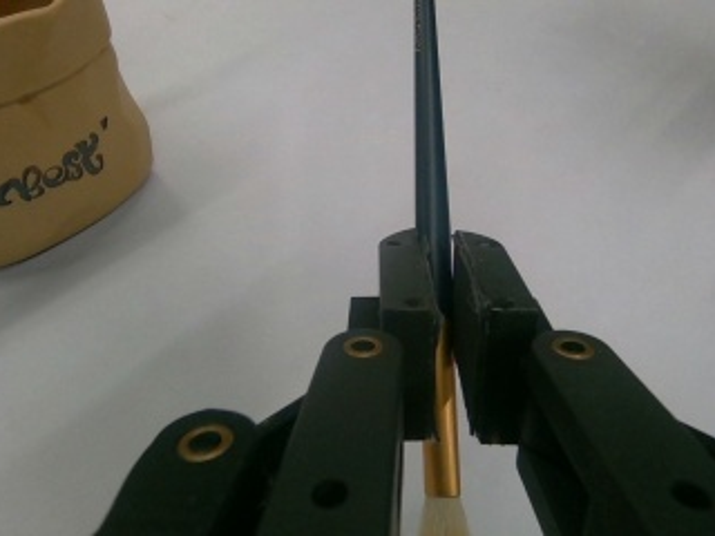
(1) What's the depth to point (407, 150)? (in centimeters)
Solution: 22.1 centimeters.
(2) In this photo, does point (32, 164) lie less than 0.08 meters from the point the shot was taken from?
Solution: no
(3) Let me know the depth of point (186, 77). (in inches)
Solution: About 9.0 inches.
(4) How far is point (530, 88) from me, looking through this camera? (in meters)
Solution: I'd estimate 0.257 meters.
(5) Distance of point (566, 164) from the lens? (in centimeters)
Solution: Somewhere near 22.9 centimeters.
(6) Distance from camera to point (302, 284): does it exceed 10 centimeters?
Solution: yes
